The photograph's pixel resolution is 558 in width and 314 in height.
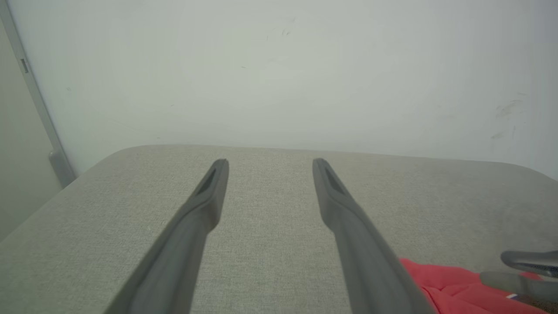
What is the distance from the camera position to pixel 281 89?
61.4 cm

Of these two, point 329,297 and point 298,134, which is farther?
point 298,134

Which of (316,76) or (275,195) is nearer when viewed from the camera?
(275,195)

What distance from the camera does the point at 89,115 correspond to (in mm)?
651

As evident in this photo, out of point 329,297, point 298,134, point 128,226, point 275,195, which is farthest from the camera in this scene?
point 298,134

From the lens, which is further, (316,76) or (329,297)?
(316,76)

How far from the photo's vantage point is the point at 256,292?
220mm

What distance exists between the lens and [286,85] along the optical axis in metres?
0.609

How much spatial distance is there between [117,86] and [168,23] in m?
0.242

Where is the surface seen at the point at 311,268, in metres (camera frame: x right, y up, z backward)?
(0.040, -0.138, -0.246)

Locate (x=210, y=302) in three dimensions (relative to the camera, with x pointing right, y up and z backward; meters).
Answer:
(-0.067, -0.153, -0.209)

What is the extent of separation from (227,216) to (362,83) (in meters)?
0.520

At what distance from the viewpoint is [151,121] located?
661 mm

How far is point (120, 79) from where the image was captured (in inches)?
23.58

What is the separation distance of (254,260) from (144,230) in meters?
0.150

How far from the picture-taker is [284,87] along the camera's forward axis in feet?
2.007

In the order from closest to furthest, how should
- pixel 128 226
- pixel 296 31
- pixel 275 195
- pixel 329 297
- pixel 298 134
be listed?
pixel 329 297, pixel 128 226, pixel 275 195, pixel 296 31, pixel 298 134

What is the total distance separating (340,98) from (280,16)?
0.893 feet

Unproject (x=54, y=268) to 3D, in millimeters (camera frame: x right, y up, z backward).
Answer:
(-251, -136, -226)

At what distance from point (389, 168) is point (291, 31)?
408 mm

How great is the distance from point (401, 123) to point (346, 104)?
194mm

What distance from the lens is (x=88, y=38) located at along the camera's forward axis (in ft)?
1.796

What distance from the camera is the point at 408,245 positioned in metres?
0.279
